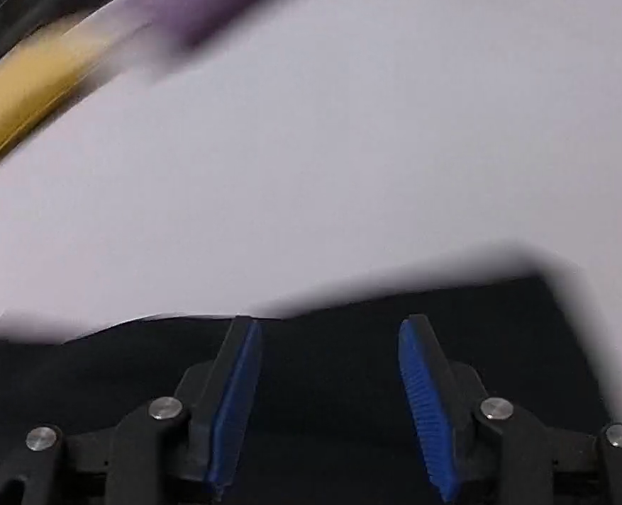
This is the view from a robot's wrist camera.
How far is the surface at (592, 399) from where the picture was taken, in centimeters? 19.7 centimeters
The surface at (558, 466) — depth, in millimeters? 66 millimeters
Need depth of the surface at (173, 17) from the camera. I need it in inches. 21.2 inches
